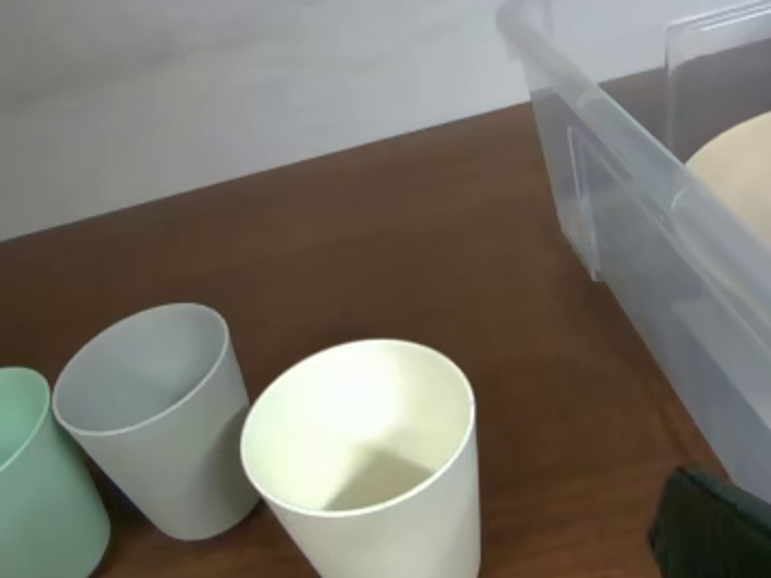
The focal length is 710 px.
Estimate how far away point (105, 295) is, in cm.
52.5
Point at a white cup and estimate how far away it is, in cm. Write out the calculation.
Position in the image: (148, 386)
Edge pixels: (126, 318), (190, 541)
Apparent size = sqrt((190 - 126)^2 + (541 - 318)^2) = 232 px
True size ≈ 10.2 cm
Distance = focal length * true size / apparent size = 710 * 10.2 / 232 = 31.2 cm
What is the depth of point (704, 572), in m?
0.084
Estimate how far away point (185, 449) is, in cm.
27.1
